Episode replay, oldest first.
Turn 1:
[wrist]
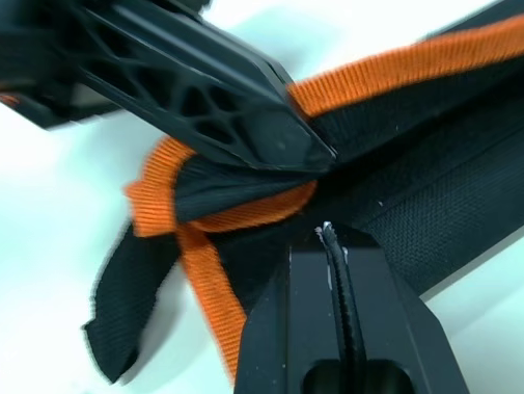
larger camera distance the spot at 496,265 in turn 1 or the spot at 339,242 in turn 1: The spot at 496,265 in turn 1.
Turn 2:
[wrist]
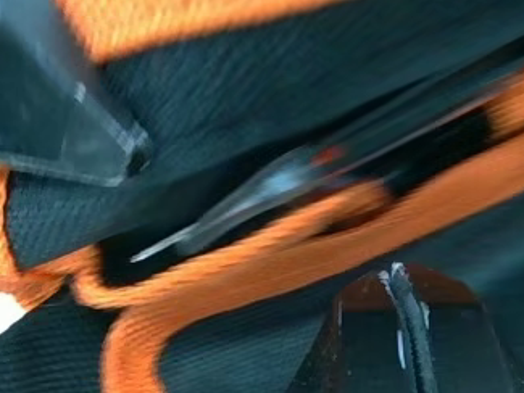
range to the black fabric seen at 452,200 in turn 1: 11.8 centimetres.
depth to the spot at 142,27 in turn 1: 10.1 centimetres.
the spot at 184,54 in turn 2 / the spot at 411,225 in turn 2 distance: 5.8 centimetres.
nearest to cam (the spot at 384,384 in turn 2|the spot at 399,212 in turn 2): The spot at 384,384 in turn 2.
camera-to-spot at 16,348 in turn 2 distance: 10.7 centimetres.
